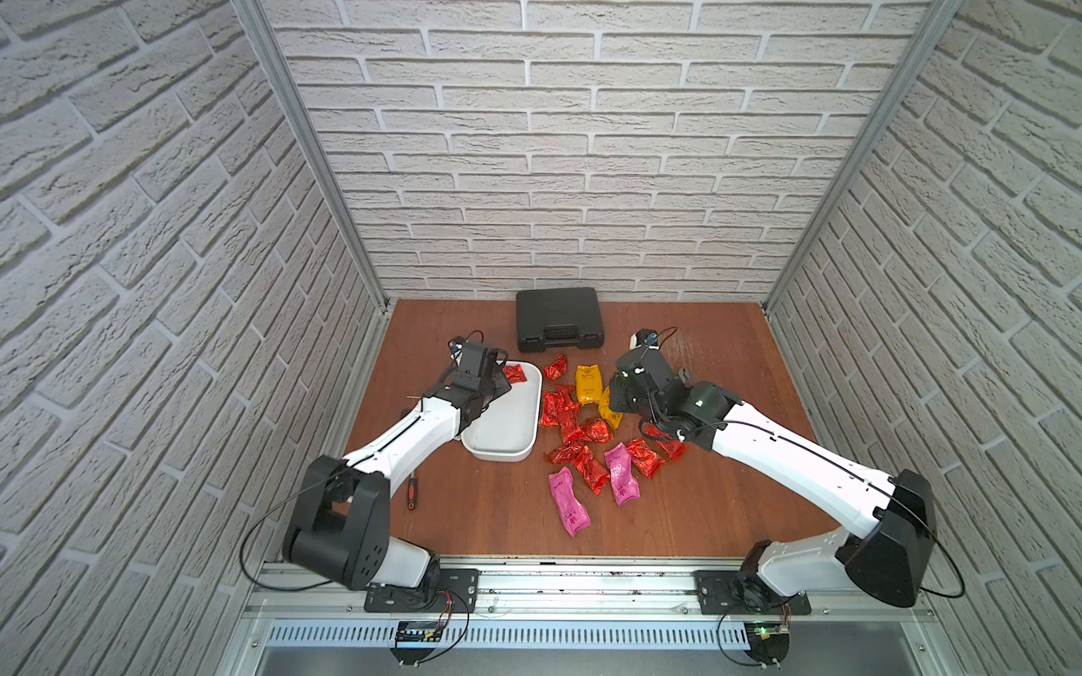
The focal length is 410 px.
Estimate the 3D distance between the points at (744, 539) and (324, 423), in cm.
97.0
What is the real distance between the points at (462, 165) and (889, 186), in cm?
90.7
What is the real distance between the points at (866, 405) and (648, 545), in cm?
56.3
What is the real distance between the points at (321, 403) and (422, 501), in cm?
34.6
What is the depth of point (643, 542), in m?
0.818
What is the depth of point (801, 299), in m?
1.127
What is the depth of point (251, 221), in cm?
72.9
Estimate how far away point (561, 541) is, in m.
0.815
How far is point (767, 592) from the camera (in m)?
0.648
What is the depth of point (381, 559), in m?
0.470
